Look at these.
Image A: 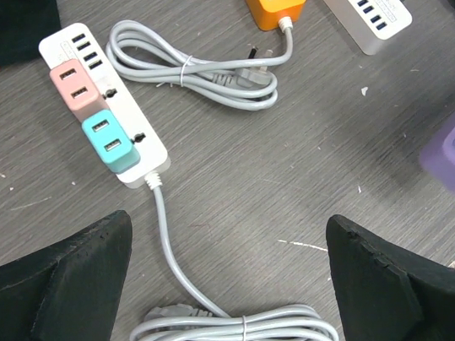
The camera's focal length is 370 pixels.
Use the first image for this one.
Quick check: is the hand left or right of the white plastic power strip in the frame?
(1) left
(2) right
2
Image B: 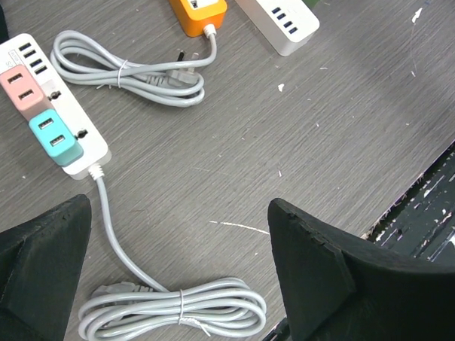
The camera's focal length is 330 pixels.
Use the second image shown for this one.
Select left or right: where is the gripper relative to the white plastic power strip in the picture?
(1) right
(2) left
1
